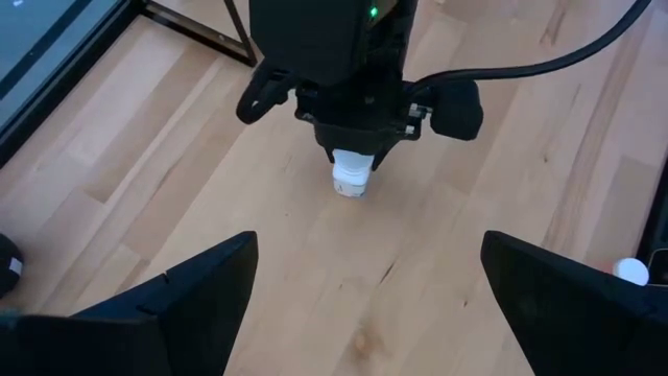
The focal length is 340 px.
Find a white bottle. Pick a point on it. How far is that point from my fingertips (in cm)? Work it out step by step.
Where the fingertips would meet: pixel (368, 250), depth ≈ 11.0 cm
White bottle: pixel (351, 172), depth ≈ 33.0 cm
Ahead = object depth - fingertip depth = 33.0 - 11.0 = 22.0 cm
Right of the fingertips ≈ 0.4 cm
Down from the fingertips ≈ -3.7 cm
Straight-line distance = √(ahead² + right² + down²) = √(22.0² + 0.4² + (-3.7)²) = 22.3 cm
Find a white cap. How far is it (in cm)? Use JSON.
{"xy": [629, 269], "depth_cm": 30.9}
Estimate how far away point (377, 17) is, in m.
0.16
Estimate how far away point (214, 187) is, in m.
0.41
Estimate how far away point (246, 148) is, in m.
0.42
